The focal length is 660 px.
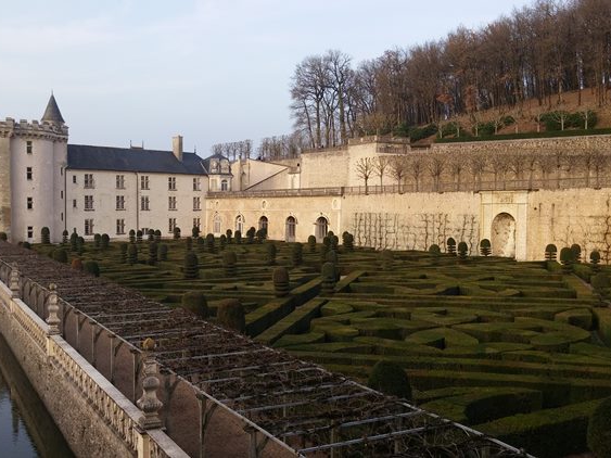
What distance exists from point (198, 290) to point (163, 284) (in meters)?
1.85

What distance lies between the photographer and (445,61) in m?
63.9

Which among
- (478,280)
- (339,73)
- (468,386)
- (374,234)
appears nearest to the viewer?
(468,386)

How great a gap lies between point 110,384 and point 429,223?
30.0 metres

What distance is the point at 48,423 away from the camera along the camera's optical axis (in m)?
15.9

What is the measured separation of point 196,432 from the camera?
10278 millimetres

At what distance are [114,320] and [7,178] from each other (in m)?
37.7

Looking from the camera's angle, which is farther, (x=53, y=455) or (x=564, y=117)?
(x=564, y=117)

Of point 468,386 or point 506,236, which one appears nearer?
point 468,386

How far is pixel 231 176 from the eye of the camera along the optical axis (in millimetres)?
61458

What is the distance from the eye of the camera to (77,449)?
13.6 m

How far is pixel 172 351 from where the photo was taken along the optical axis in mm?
10819

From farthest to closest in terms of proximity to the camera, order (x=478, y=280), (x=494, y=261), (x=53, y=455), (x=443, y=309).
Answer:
(x=494, y=261), (x=478, y=280), (x=443, y=309), (x=53, y=455)

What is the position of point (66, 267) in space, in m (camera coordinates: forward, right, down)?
(23.86, -8.76, 1.41)

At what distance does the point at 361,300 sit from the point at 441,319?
139 inches

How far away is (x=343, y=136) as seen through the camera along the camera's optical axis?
2599 inches

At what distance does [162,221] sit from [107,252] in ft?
59.9

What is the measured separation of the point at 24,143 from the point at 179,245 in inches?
584

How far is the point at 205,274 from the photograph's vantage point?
2618cm

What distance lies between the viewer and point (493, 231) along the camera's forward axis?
35854 millimetres

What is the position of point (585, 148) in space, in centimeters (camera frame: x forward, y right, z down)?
(4153, 1749, -505)

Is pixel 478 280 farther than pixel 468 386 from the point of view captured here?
Yes

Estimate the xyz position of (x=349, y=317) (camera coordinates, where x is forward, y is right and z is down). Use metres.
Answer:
(17.23, 1.16, 2.32)
